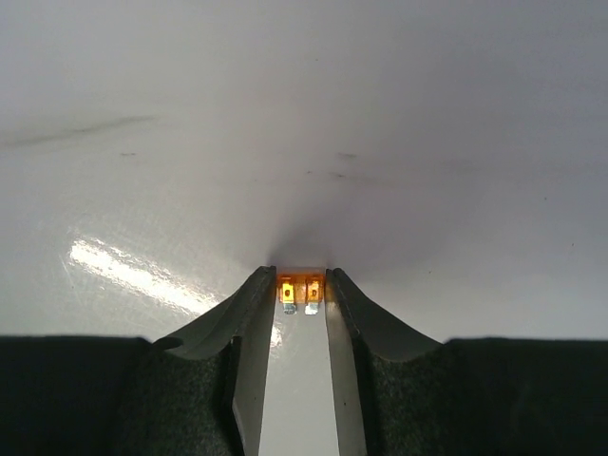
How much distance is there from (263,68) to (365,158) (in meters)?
0.045

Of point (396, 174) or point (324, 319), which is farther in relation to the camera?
point (324, 319)

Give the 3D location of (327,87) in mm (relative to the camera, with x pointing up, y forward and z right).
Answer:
(47, 123, 7)

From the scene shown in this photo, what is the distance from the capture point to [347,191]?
5.37 inches

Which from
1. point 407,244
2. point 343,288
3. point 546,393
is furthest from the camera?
point 407,244

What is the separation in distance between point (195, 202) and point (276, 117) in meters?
0.043

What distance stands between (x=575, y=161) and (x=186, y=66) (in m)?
0.139

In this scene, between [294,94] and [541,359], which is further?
[294,94]

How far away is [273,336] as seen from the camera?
0.159 metres

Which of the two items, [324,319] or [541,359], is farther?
[324,319]

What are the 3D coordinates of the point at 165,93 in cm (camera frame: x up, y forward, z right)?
(4.6, 12.4, -4.7)

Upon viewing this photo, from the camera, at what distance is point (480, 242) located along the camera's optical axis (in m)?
0.144

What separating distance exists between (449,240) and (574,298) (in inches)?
2.45

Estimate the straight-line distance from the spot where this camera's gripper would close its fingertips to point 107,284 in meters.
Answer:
0.075

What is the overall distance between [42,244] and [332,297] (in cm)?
11.5

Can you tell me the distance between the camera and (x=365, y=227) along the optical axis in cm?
14.2

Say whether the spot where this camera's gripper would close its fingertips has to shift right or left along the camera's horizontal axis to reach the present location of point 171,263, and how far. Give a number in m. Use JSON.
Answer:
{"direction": "left", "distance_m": 0.048}

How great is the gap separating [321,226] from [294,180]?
21 millimetres

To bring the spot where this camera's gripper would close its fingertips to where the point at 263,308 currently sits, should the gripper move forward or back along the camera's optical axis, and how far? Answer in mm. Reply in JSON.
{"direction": "back", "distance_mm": 35}

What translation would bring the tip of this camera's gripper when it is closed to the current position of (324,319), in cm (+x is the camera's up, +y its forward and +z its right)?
(-1.9, 0.8, 1.3)

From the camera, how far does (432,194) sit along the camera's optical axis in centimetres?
13.7

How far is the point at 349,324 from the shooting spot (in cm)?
8.7

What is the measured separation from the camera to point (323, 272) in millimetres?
149

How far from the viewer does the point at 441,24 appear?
117mm

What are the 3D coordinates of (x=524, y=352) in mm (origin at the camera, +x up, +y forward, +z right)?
(-11, 32, 19)

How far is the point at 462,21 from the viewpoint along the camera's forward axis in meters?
0.116

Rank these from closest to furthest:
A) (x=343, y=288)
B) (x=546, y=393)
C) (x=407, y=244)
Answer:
(x=546, y=393) < (x=343, y=288) < (x=407, y=244)
